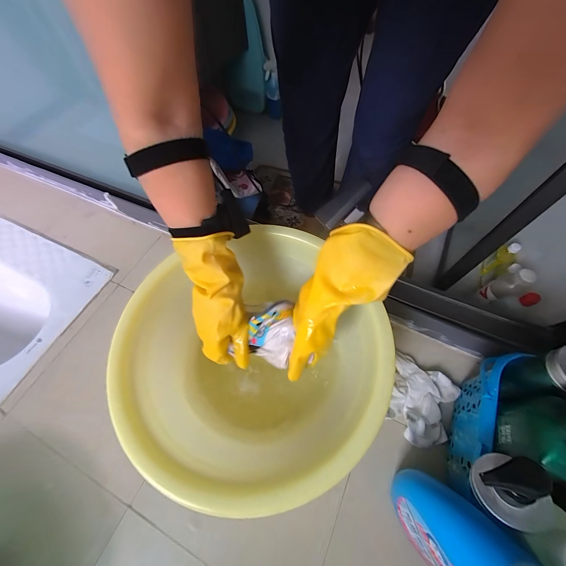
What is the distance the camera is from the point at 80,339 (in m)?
0.527

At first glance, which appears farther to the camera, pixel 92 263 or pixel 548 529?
pixel 92 263

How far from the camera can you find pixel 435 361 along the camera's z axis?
1.582ft

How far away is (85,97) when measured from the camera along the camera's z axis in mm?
862

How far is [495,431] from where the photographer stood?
0.308 meters

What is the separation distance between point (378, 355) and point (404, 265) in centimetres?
13.8

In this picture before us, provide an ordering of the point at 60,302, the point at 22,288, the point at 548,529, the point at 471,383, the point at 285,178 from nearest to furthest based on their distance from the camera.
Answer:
the point at 548,529 < the point at 471,383 < the point at 60,302 < the point at 22,288 < the point at 285,178

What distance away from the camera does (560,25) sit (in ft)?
0.487

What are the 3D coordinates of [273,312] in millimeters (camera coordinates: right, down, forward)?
(-14, 44, 360)

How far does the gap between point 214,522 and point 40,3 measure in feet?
4.420

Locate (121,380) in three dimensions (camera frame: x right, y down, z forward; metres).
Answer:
(-0.213, 0.129, 0.324)

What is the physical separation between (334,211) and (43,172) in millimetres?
913

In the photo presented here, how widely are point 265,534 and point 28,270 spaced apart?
2.520 ft

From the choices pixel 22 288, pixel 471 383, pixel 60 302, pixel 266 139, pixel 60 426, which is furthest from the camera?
pixel 266 139

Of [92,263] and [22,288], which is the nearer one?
[92,263]

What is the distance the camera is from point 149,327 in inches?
15.39

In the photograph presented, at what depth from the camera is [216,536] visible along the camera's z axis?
377mm

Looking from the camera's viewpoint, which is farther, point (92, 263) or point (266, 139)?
point (266, 139)

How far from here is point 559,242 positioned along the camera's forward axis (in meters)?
0.670

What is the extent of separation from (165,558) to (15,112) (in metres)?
1.203

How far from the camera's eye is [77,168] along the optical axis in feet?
2.967

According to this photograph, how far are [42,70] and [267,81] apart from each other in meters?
0.795

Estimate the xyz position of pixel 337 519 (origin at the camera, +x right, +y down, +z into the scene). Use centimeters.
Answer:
(8.3, 35.7, 37.2)
